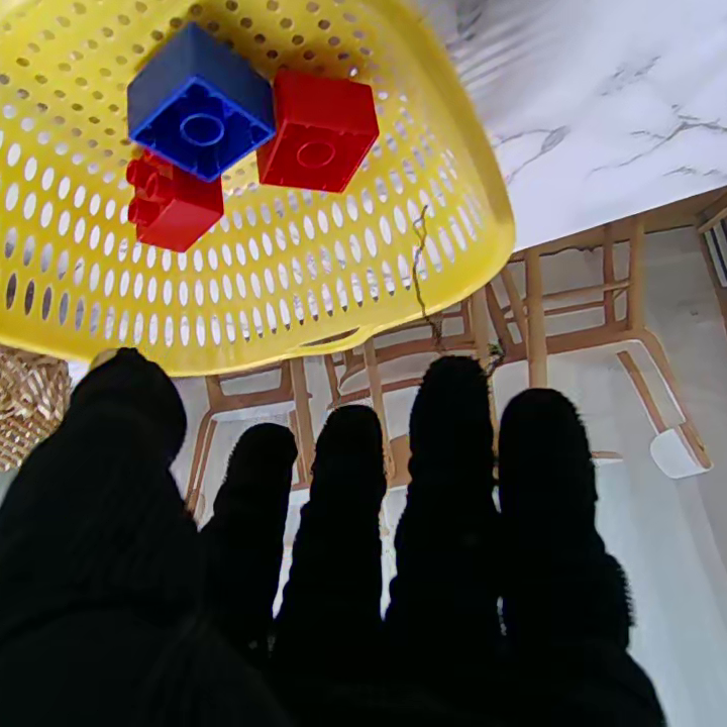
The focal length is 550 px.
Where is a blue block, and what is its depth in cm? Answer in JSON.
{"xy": [201, 117], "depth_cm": 16.0}
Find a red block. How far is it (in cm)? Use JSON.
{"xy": [313, 152], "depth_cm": 18.2}
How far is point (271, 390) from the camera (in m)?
0.709
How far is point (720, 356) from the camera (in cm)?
58.0
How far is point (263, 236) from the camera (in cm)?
23.2
